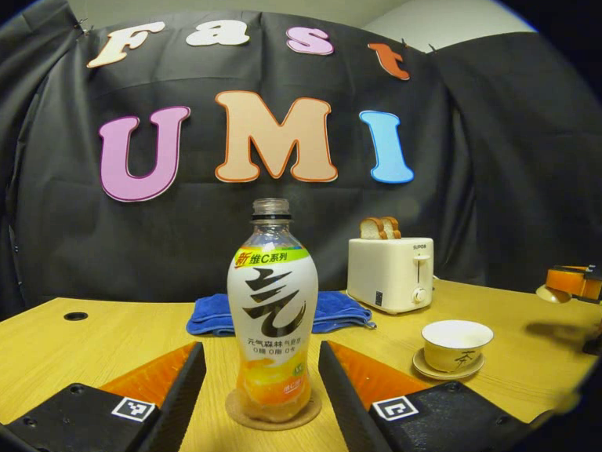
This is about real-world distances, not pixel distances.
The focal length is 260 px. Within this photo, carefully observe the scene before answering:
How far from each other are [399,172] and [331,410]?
862 millimetres

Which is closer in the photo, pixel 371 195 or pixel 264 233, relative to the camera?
pixel 264 233

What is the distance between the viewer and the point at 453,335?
231 millimetres

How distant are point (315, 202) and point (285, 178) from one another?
0.12 meters

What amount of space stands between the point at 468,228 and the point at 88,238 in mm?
1439

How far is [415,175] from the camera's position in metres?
0.87

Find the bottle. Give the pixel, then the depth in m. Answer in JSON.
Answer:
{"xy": [271, 318], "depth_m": 0.136}

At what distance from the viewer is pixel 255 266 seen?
140 millimetres

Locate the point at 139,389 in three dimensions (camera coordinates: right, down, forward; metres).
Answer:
(-0.067, 0.081, 0.070)

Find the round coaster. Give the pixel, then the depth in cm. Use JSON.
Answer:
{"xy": [274, 425], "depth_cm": 14.4}

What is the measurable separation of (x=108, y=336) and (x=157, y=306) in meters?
0.22

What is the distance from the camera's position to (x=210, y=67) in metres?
0.68

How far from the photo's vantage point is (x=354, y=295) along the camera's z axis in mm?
600

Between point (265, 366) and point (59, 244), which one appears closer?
point (265, 366)

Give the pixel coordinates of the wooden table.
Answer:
[60, 341]

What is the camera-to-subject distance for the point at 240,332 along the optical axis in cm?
14.3

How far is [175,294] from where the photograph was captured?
64.0cm

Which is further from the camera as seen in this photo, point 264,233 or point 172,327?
point 172,327

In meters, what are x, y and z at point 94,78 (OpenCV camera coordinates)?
(-0.752, -0.670, 0.550)

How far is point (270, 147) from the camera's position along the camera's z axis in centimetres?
70.3
